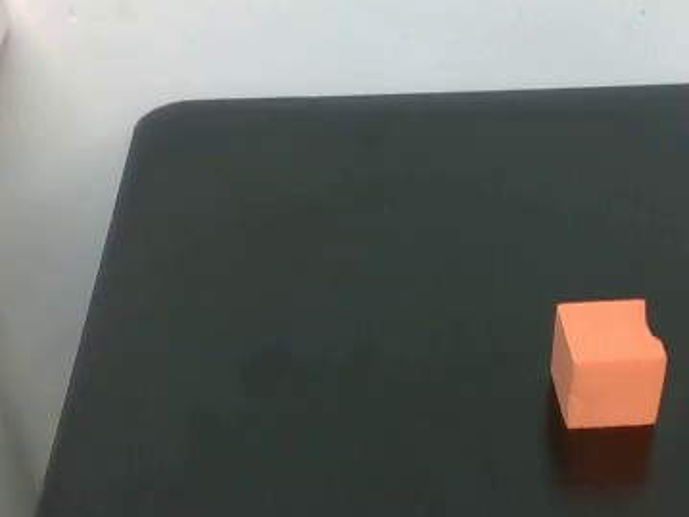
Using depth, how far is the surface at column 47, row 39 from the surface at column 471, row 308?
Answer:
Around 33.1 cm, point to point.
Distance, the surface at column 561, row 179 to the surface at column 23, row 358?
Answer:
About 43.4 cm, straight-line.
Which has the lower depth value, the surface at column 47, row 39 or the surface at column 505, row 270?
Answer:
The surface at column 505, row 270.
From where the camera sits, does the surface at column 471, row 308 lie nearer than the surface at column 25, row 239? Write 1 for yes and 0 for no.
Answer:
1
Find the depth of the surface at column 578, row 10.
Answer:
Roughly 70.3 cm.
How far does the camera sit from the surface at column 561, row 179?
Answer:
About 64.1 cm.
